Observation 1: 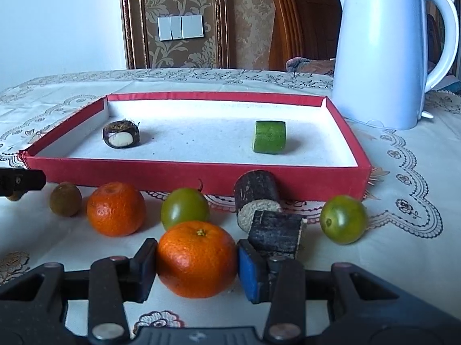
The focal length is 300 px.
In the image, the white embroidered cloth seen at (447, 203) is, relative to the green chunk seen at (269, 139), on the right.
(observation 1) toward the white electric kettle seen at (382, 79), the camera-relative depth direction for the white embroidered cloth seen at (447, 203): farther
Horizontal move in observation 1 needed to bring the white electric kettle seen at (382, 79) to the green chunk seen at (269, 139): left.
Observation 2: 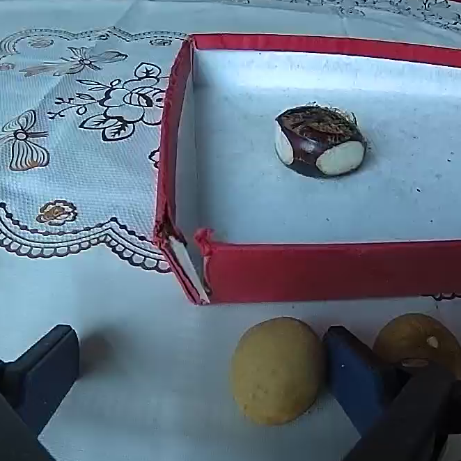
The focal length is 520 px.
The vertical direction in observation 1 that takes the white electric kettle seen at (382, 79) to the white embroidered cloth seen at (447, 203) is down.
